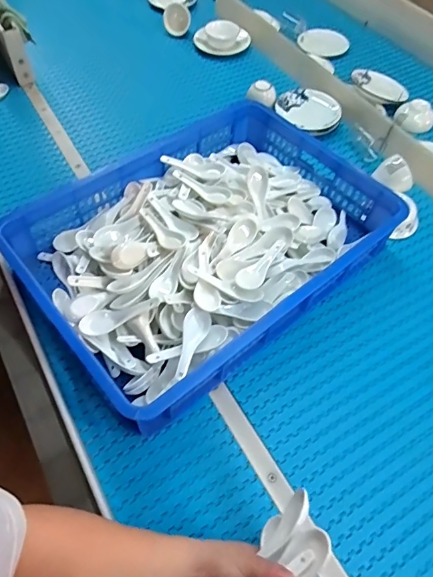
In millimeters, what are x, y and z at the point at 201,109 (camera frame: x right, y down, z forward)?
(-38, -442, 1026)

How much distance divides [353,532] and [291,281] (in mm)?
363

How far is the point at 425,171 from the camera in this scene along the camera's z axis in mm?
888

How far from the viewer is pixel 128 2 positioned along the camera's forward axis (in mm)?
1378

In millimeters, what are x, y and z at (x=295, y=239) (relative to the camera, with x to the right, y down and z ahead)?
(138, -85, 723)

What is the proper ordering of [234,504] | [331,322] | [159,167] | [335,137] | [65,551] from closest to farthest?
[65,551]
[234,504]
[331,322]
[159,167]
[335,137]

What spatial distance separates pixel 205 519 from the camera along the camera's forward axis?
0.514 m

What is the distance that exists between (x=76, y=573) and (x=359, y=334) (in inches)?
20.62

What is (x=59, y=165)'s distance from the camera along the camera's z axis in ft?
2.871

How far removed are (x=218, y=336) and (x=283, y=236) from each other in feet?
0.707

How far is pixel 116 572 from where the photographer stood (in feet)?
1.298

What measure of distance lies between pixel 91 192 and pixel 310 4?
1.159 metres

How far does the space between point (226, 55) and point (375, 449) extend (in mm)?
1070

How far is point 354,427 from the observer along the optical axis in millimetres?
597

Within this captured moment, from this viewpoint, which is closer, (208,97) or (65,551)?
(65,551)

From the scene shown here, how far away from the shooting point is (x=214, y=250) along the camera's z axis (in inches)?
26.78

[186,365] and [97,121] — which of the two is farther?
[97,121]

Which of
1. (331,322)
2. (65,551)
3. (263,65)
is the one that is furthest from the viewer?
(263,65)

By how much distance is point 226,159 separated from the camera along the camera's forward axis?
875 mm

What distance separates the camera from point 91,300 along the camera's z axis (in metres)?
0.628

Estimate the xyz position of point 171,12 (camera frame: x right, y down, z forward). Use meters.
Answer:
(-0.130, -0.786, 1.193)

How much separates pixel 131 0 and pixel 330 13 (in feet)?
2.150
